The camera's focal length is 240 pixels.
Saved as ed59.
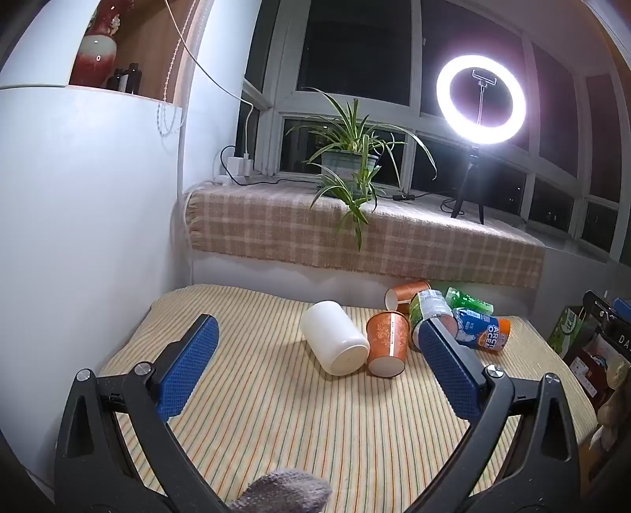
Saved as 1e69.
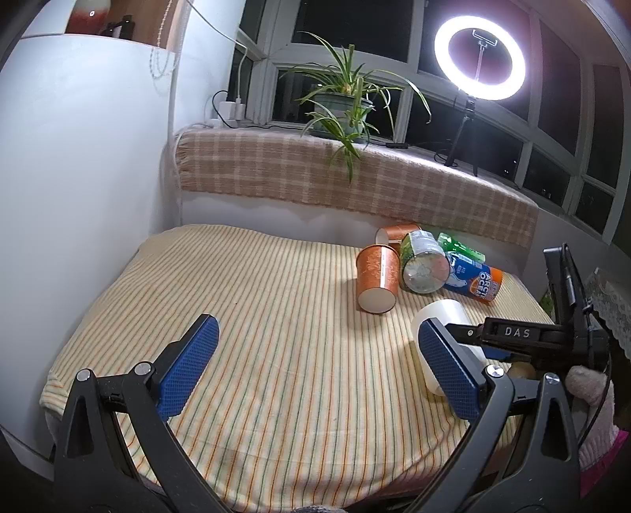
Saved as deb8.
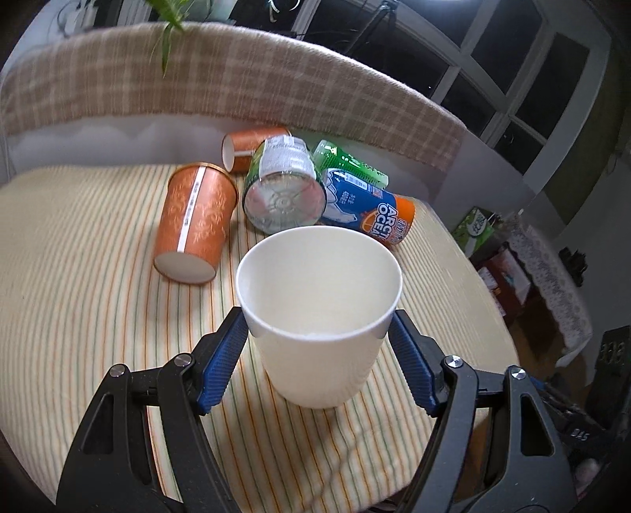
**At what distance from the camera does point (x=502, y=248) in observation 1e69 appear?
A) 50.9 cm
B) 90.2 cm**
A)

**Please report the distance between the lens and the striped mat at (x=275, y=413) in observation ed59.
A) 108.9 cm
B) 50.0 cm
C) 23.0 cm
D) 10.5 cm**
C)

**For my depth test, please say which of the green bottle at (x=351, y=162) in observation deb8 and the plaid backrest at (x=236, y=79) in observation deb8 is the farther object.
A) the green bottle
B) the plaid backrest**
A)

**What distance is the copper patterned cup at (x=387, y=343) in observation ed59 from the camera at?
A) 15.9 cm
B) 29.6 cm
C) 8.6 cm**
B)

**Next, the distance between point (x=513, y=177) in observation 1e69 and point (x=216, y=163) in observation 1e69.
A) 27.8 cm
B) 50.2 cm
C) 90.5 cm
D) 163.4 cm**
D)

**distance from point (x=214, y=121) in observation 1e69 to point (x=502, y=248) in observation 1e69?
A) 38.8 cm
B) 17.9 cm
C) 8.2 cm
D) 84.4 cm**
D)

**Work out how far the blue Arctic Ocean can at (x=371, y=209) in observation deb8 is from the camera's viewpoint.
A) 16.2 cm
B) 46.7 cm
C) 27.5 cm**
C)

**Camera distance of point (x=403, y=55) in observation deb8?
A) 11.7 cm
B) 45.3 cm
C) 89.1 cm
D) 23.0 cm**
C)

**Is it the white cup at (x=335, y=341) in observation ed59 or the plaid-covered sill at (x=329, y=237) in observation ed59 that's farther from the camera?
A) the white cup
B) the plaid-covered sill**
B)

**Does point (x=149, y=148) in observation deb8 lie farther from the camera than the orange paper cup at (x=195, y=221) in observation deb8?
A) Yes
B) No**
A)

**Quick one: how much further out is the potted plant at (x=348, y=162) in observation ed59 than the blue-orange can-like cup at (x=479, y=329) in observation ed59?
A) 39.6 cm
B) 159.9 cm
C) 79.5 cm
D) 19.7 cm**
D)

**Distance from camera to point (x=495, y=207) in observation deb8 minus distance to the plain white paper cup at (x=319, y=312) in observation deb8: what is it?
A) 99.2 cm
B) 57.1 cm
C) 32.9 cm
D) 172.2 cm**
B)

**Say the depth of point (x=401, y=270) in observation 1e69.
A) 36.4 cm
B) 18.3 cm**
A)

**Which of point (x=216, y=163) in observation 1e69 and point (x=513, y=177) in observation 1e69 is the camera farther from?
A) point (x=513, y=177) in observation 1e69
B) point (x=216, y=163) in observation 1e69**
A)

